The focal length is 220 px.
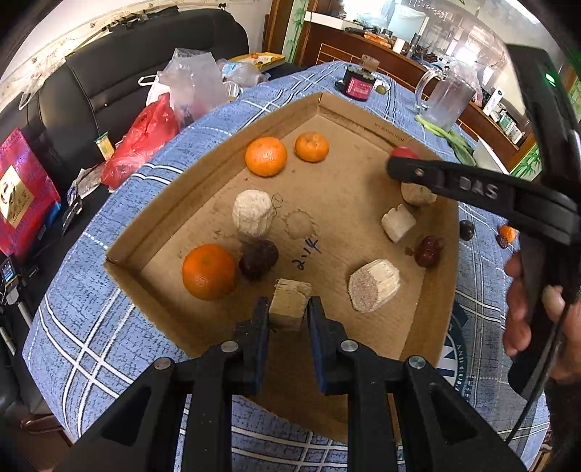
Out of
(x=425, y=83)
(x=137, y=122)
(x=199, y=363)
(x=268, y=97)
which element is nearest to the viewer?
(x=199, y=363)

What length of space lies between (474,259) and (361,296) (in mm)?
197

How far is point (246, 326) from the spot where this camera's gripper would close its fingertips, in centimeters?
4.5

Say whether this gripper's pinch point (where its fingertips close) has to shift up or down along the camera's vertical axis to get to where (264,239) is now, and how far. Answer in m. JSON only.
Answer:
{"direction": "up", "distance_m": 0.038}

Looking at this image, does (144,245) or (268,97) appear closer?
(144,245)

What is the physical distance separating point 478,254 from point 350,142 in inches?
8.73

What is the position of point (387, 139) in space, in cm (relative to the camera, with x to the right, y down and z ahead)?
(12.7, -13.5, 24.7)

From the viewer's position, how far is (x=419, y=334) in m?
0.137

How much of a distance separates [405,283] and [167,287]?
0.182 m

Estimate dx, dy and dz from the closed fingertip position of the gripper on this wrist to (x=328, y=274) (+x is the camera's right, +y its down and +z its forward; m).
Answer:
(0.028, -0.013, 0.026)

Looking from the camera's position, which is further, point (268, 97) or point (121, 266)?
point (268, 97)

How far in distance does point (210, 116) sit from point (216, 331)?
23.5 cm

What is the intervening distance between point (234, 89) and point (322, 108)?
646mm

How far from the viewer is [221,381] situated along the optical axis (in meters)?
0.057

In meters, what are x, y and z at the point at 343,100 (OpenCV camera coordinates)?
(0.069, -0.184, 0.236)

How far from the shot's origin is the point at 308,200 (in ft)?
0.607

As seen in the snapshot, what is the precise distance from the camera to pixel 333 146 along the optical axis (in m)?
0.235

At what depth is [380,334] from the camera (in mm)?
143

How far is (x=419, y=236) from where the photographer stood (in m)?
0.197

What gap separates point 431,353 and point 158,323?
0.540ft

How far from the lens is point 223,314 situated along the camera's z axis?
130 millimetres

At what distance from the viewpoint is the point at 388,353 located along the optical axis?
137 millimetres

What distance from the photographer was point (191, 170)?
13.8 centimetres

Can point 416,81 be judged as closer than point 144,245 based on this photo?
No

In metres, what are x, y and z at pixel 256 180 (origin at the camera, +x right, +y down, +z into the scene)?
(-0.028, -0.055, 0.186)

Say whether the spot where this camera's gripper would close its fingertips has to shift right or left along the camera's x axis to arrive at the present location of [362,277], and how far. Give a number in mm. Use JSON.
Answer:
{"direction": "right", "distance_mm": 47}

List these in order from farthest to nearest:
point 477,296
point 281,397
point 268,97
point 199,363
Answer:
point 268,97
point 477,296
point 281,397
point 199,363
